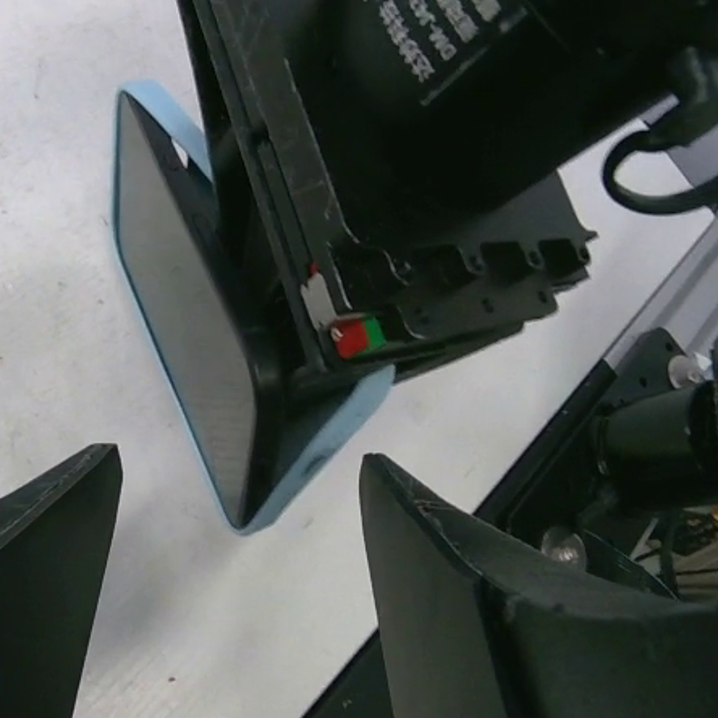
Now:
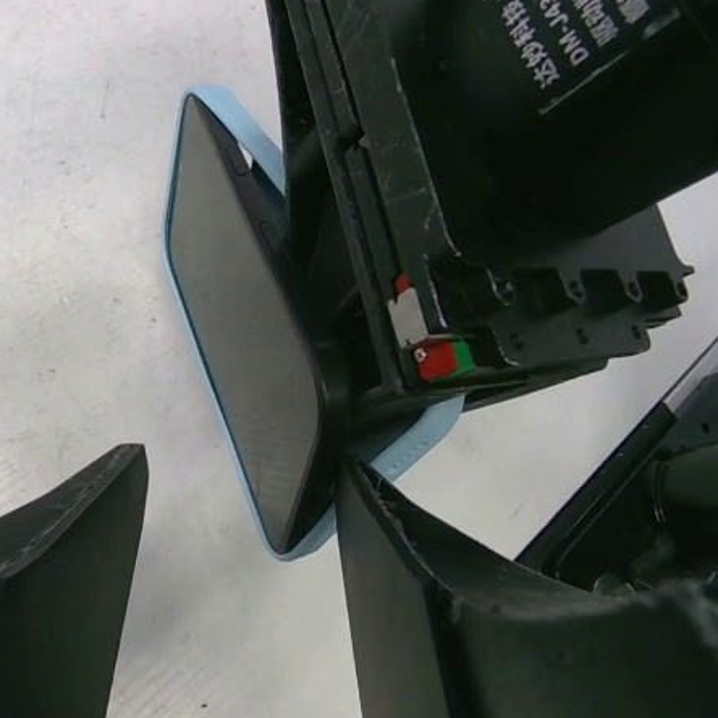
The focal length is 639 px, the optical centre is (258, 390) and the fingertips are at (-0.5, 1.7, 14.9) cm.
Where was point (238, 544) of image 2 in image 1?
[199, 521]
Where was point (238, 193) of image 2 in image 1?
[171, 188]
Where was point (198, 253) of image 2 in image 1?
[141, 240]
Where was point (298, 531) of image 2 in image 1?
[251, 506]
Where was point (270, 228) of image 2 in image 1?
[203, 220]
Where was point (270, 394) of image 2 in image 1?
[215, 375]
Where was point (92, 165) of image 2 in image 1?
[29, 147]
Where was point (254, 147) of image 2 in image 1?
[186, 141]
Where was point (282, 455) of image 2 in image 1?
[229, 434]
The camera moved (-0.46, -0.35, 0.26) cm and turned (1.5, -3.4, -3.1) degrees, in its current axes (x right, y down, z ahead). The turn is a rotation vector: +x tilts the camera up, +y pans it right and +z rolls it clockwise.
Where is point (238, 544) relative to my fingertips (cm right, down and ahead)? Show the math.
Same point in image 1: (199, 521)
Lens distortion: small, but the parallax is too slight for a reliable depth
Estimated depth ≈ 26.5 cm
Right of the camera = (x − centre x) × depth / focal length = (238 − 258) × 26.5 / 639 = -0.8 cm
Down from the camera = (y − centre y) × depth / focal length = (544 − 390) × 26.5 / 639 = 6.4 cm
From the fingertips = (right, down, depth) − fingertips = (-0.8, 6.4, 26.5) − (-0.5, 1.7, 14.9) = (-0.3, 4.7, 11.6) cm
Would the fingertips close on that exact spot? no
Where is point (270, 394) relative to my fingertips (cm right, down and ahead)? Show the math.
Same point in image 1: (215, 375)
Lens distortion: small
Without the rotation = (215, 375) rotated by (-1.5, 3.4, 3.1) degrees = (253, 390)
Parallax in x = 253 − 270 = -17 px
Pixels from centre = 253 − 258 = -5 px
Depth = (focal length × move right − pixels from centre × move ahead) / parallax = (639 × (-0.46) − (-5) × 0.26) / (-17) = (-293.94 − (-1.3)) / (-17) = -292.64 / (-17) = 17.2 cm
Right of the camera = (x − centre x) × depth / focal length = (270 − 258) × 17.2 / 639 = 0.3 cm
Down from the camera = (y − centre y) × depth / focal length = (394 − 390) × 17.2 / 639 = 0.1 cm
From the fingertips = (right, down, depth) − fingertips = (0.3, 0.1, 17.2) − (-0.5, 1.7, 14.9) = (0.8, -1.6, 2.3) cm
Would the fingertips close on that exact spot? no
